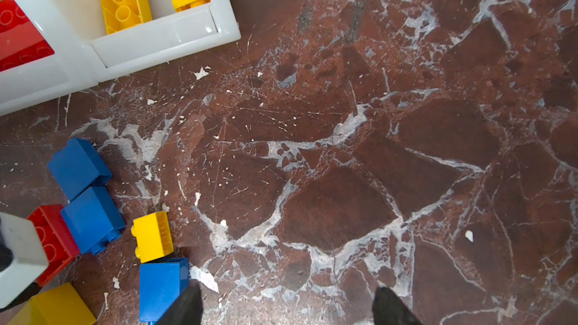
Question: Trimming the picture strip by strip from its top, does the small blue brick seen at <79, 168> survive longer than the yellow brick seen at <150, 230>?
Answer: no

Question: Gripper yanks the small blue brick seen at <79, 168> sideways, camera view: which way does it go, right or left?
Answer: right

